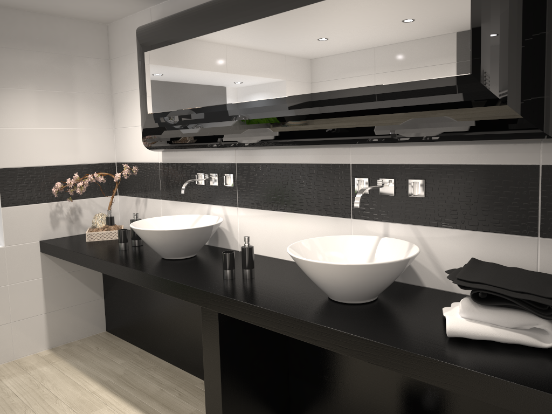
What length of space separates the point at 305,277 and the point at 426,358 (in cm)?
97

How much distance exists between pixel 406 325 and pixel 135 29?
9.79 feet

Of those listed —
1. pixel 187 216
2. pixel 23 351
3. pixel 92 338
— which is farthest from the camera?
pixel 92 338

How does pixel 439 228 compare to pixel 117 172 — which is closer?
pixel 439 228

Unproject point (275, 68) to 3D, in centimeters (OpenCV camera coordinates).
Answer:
(0, -60, 232)

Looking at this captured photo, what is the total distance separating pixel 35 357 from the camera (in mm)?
3528

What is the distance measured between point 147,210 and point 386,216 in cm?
211

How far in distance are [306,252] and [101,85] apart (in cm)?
256

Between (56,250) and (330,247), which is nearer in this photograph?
(330,247)

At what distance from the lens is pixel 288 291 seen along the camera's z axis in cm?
216

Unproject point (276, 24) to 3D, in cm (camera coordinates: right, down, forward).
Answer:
(0, -80, 229)

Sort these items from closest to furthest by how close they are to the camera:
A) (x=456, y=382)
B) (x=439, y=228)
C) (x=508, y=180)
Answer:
(x=456, y=382) < (x=508, y=180) < (x=439, y=228)

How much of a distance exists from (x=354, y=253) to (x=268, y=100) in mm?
863

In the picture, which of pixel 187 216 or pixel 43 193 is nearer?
pixel 187 216

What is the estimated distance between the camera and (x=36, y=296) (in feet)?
11.8

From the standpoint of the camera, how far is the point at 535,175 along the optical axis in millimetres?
1813

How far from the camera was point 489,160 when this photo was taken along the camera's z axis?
1926mm

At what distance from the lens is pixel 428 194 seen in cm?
212

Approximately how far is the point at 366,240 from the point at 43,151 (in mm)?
2580

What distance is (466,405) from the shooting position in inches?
74.5

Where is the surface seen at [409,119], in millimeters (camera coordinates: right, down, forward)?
(533, -286, 1902)

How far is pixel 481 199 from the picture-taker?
196 centimetres

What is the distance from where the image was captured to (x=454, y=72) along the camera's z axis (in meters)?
1.73
